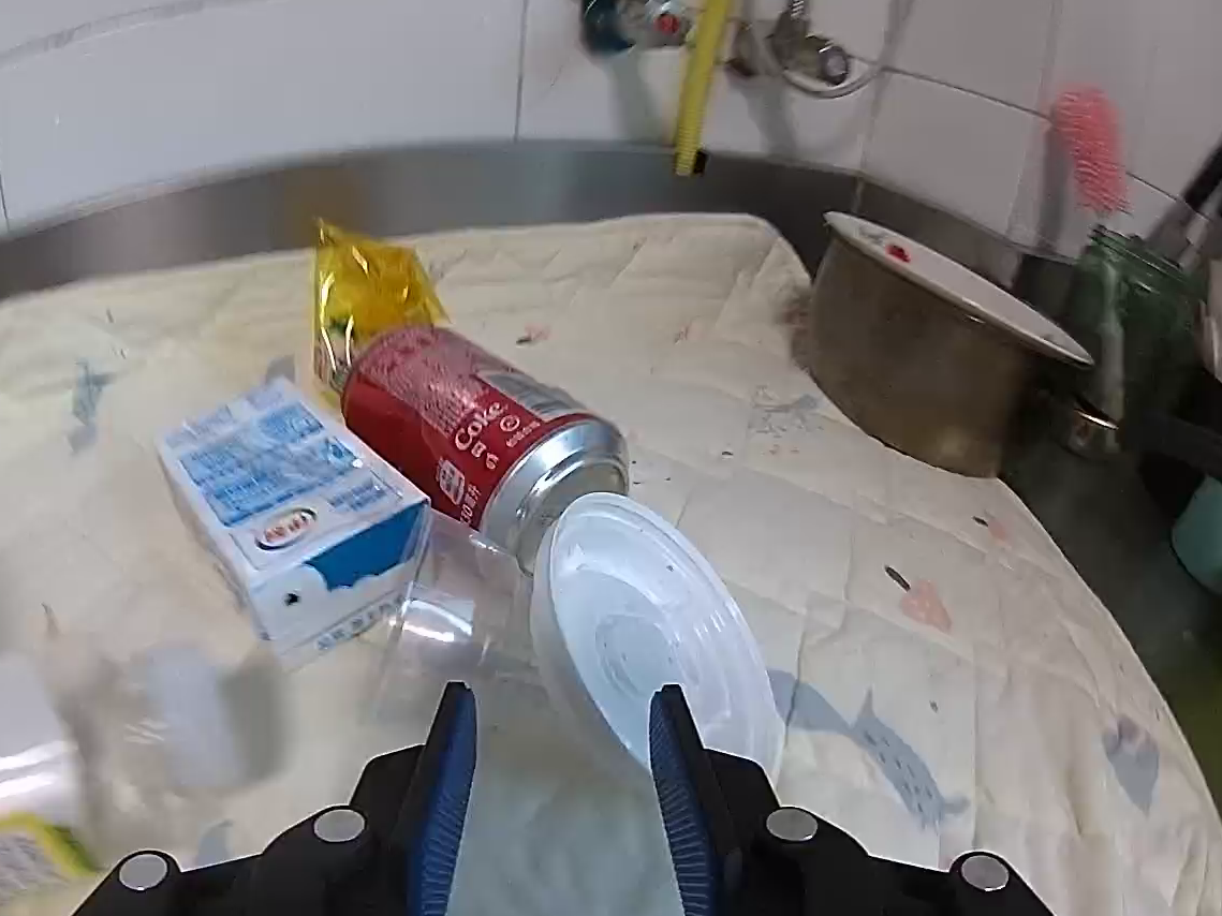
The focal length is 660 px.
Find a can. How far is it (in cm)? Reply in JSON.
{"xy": [502, 449], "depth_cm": 19.3}
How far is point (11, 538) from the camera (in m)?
0.226
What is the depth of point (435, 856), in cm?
7.9
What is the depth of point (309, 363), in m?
0.346
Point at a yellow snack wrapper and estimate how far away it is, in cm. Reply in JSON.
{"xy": [371, 290], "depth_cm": 26.2}
